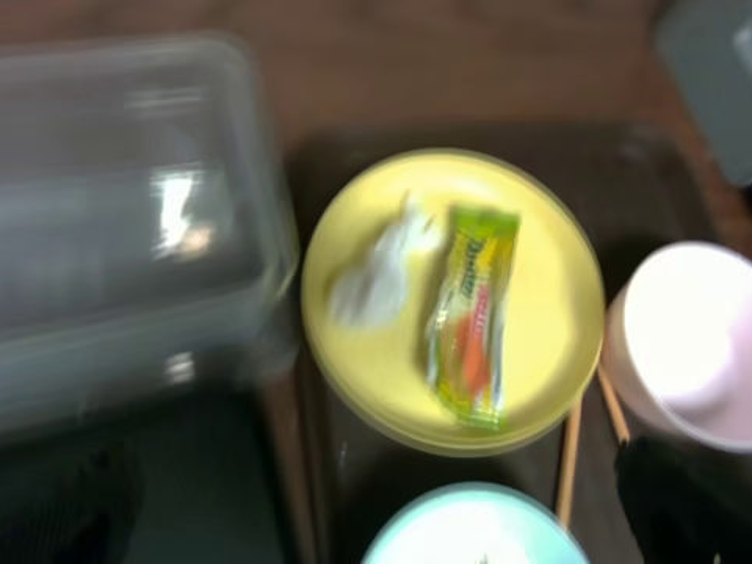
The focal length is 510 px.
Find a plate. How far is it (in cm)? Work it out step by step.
Position in the image: (368, 359)
Edge pixels: (453, 151), (453, 455)
Size in pixels = 455 − 151 = 304 px
Physical size ≈ 18.9 cm
Depth = focal length × physical size ÷ size in pixels = 510 × 18.9 ÷ 304 = 31.7 cm
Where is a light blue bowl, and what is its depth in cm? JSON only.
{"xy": [473, 524], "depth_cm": 27.4}
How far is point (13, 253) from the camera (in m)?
0.291
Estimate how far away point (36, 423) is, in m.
0.258
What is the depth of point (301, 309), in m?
0.303
